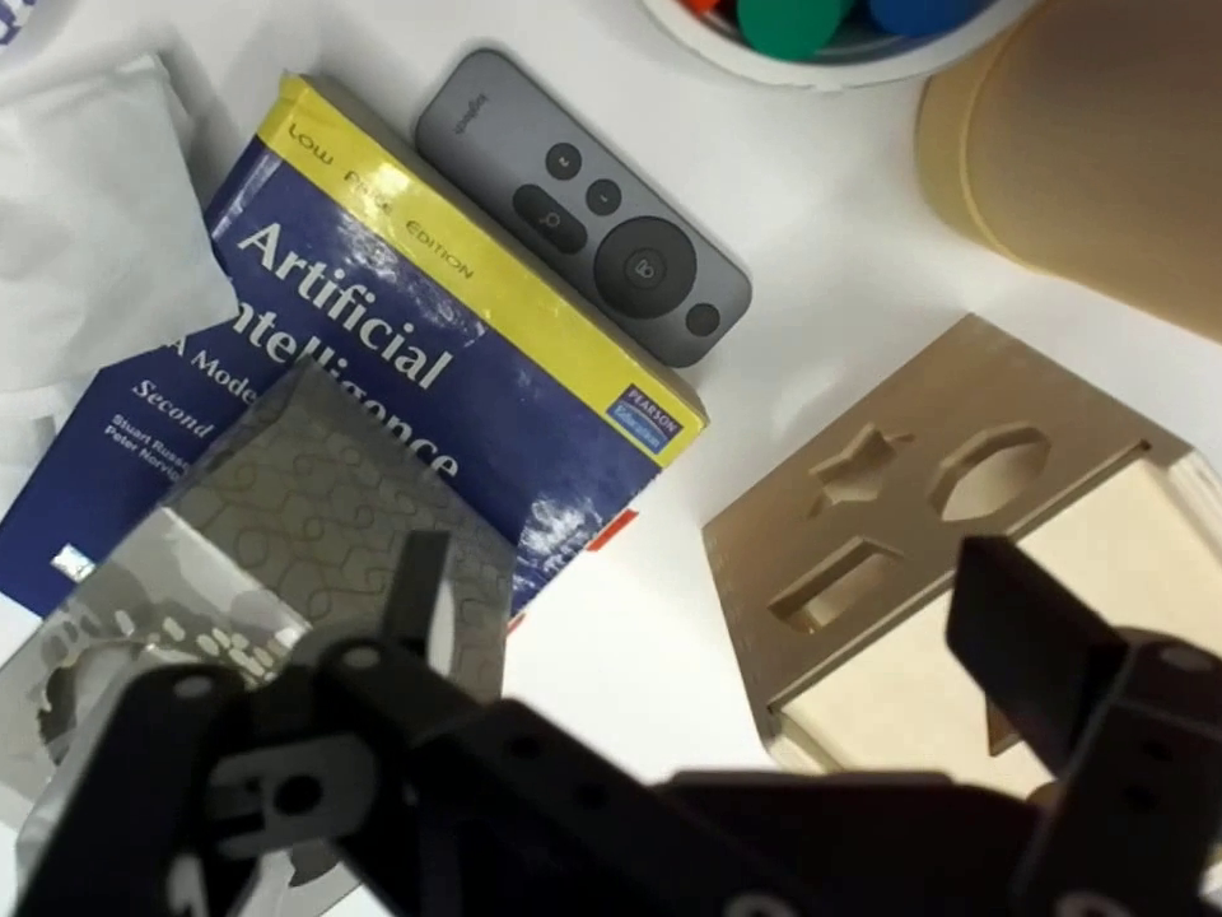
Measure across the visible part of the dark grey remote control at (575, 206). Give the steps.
True size ≈ 14.1 cm
Opposite edges: (441, 85), (720, 338)
Size in pixels = √((720 − 441)² + (338 − 85)²) = 377 px
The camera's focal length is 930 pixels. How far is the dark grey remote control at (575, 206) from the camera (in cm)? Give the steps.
Distance = focal length × true size / size in pixels = 930 × 14.1 / 377 = 34.8 cm
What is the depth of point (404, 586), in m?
0.14
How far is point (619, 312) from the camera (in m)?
0.36
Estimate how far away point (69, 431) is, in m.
0.35
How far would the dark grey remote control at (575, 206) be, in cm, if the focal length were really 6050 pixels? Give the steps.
Distance = focal length × true size / size in pixels = 6050 × 14.1 / 377 = 226.3 cm
